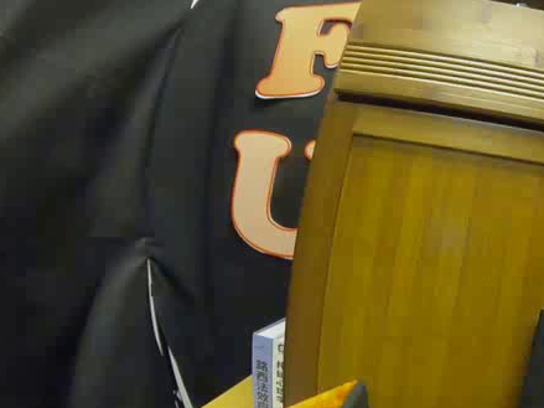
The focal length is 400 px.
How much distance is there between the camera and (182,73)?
1.081m

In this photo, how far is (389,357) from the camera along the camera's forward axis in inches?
13.35

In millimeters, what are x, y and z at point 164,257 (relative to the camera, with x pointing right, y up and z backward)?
(-310, -157, -1067)

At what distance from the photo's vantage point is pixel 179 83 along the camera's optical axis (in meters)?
1.079

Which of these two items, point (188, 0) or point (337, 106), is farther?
point (188, 0)

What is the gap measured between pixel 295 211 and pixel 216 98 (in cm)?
42.1

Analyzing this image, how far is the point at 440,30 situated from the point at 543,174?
20.1 cm

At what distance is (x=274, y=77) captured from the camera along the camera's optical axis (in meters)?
0.992

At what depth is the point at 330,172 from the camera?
1.208ft

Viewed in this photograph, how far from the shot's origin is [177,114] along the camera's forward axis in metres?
1.069

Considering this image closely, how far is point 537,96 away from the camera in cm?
29.6

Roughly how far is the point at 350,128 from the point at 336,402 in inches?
11.44

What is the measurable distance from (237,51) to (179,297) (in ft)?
2.498

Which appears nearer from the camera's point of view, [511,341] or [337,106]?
[511,341]

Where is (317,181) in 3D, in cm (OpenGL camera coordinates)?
(4.3, 2.3, -37.2)

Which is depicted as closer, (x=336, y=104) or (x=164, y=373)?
(x=336, y=104)

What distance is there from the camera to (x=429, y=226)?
0.334 meters

